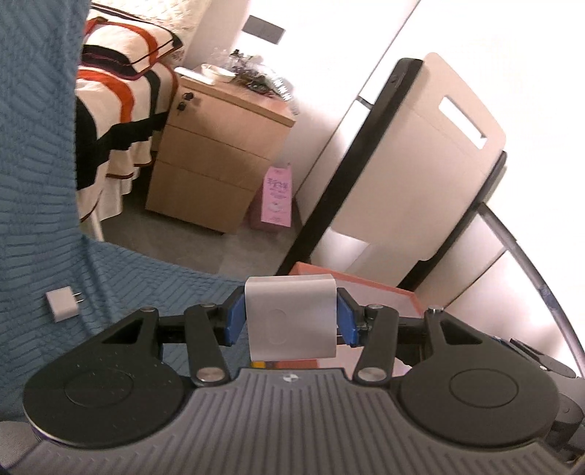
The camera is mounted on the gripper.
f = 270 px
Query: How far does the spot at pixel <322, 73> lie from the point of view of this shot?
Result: 115.8 centimeters
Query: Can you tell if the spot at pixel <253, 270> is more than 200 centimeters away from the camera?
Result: No
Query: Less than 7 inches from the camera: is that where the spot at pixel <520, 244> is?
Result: No
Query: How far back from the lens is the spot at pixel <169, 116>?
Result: 77.9 centimeters
